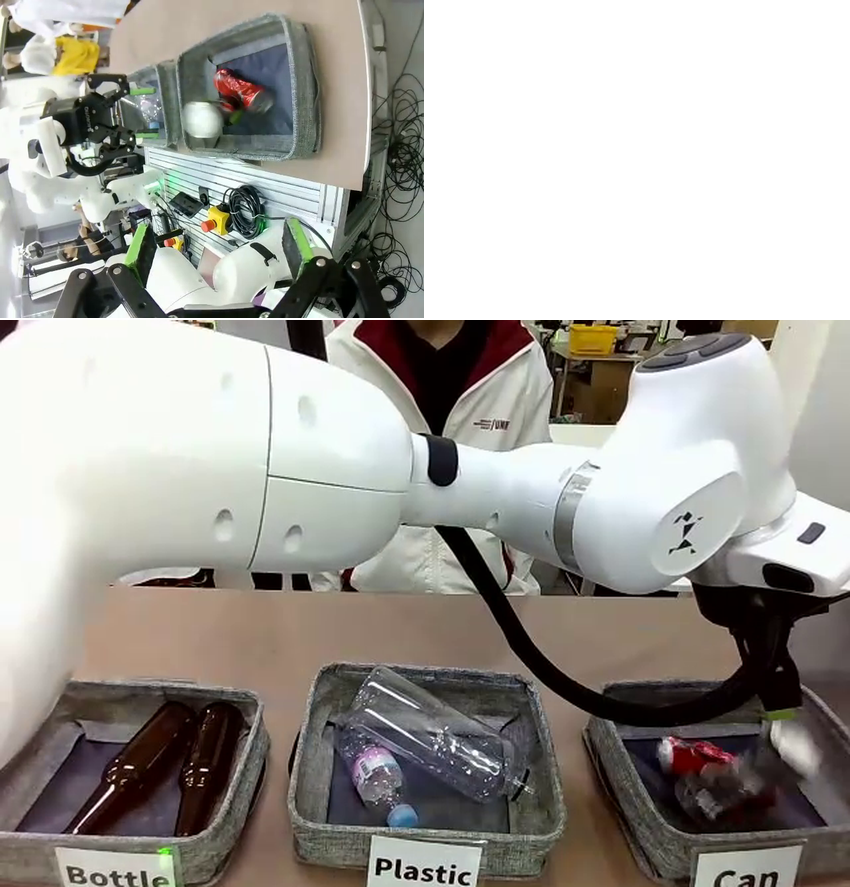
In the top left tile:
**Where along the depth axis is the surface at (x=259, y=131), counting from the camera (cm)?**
46 centimeters

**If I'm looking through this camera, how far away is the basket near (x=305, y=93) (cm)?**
31 centimeters

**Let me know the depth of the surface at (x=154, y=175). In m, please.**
1.17 meters

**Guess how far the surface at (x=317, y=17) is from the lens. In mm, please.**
316 millimeters

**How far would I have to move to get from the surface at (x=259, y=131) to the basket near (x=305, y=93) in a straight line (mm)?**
156 millimeters

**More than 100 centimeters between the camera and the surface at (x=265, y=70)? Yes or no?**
No

